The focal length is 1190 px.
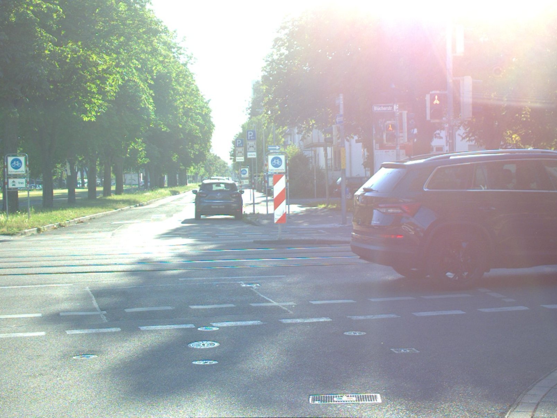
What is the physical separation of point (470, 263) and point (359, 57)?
30.3 meters

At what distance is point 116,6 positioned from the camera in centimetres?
4721

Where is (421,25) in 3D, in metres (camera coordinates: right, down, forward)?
(4.45, -5.66, 37.03)

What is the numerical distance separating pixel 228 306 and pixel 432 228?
2.66 meters

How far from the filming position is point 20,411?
7.99 metres

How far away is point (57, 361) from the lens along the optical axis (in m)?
9.94

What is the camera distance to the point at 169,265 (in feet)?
61.6

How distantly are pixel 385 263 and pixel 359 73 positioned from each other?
2963cm

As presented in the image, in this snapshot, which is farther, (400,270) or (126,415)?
(400,270)

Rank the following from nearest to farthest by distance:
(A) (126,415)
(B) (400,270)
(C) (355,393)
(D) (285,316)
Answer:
(A) (126,415) → (C) (355,393) → (D) (285,316) → (B) (400,270)

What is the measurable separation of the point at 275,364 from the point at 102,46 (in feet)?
121

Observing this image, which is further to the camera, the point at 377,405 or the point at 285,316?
the point at 285,316

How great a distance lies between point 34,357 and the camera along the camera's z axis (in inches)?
404

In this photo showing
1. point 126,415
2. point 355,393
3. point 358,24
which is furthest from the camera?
point 358,24

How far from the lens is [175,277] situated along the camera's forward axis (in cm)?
1659

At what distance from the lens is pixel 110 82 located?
5418 cm

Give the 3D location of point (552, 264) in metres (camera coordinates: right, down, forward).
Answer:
(3.32, 0.67, 14.46)

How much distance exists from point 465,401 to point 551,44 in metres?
25.3

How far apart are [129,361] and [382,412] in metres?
2.82

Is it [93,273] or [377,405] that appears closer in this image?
[377,405]

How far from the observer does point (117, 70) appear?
176 ft

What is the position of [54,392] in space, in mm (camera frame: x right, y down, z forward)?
(-1614, 1317, 8609)

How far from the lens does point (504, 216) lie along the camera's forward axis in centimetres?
1433
